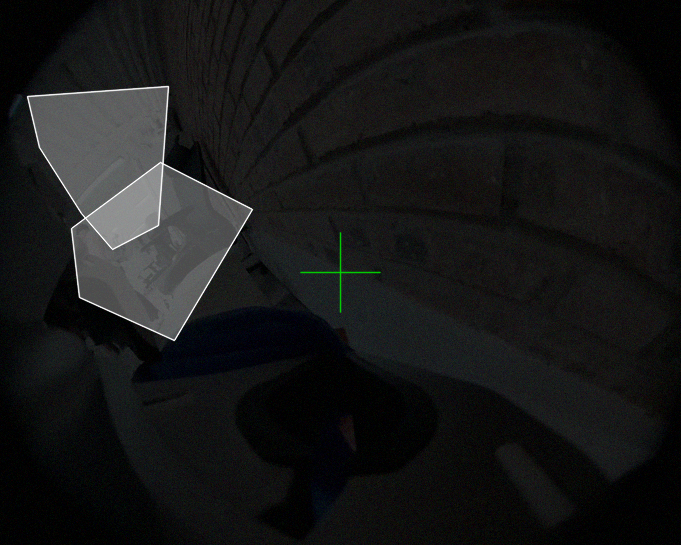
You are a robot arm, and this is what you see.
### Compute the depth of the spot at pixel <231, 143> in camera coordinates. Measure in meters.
roughly 0.319 meters

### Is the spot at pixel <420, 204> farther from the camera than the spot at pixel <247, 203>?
no

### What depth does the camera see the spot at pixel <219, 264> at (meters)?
roughly 0.463 meters

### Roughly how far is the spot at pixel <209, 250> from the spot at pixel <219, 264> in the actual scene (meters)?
roughly 0.369 meters

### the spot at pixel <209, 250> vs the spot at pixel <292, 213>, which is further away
the spot at pixel <209, 250>

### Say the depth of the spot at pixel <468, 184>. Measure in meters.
roughly 0.078 meters

